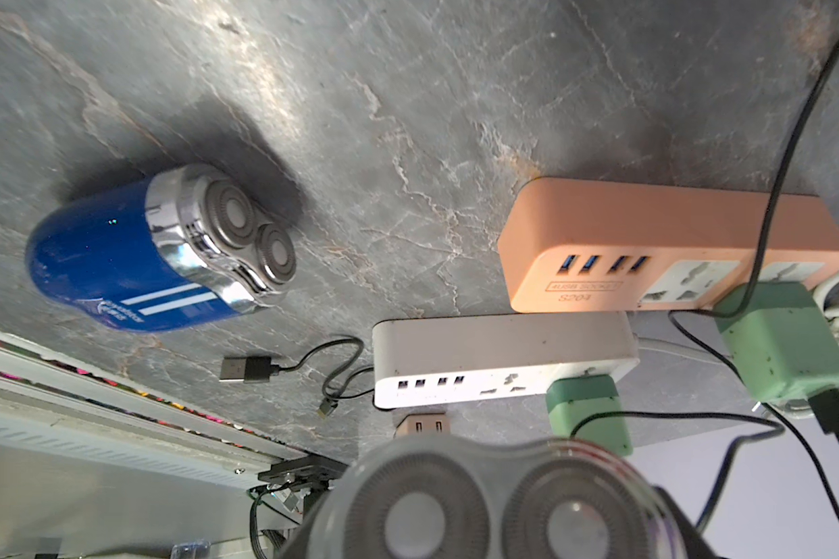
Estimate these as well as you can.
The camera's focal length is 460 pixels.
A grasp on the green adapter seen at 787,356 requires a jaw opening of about 45mm.
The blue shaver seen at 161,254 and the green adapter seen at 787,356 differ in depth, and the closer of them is the blue shaver.
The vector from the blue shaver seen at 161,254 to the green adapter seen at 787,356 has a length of 234mm.
